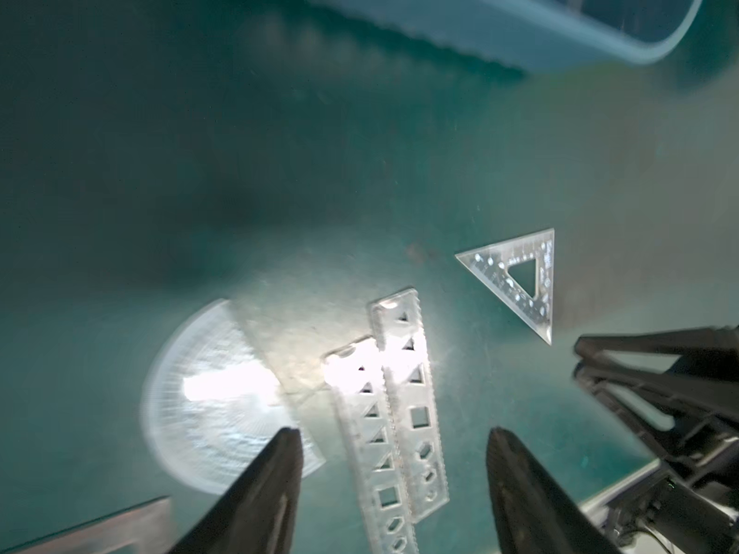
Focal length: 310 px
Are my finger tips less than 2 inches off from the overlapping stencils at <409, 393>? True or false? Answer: false
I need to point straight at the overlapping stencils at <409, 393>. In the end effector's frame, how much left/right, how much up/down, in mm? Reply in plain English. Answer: The sideways and vertical offset from the gripper's axis to the overlapping stencils at <409, 393> is 8 millimeters right and 65 millimeters down.
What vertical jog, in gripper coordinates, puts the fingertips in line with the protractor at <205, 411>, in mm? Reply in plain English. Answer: The gripper's vertical error to the protractor at <205, 411>, expressed in its own frame, is 33 millimeters down.
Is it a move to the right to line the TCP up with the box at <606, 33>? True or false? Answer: true
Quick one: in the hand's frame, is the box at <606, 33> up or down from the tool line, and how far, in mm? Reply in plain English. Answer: The up/down offset of the box at <606, 33> from the tool axis, in the gripper's own frame, is 111 millimeters up.
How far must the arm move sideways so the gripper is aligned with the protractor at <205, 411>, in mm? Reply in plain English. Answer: The lateral offset of the protractor at <205, 411> from the gripper fingertips is 89 millimeters left.
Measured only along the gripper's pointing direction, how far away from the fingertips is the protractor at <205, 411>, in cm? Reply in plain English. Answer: The remaining forward travel before the fingers are even with the protractor at <205, 411> is 4.1 centimeters.
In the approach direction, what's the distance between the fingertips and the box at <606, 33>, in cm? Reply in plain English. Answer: The forward distance from the fingertips along the gripper's pointing direction to the box at <606, 33> is 8.7 centimeters.
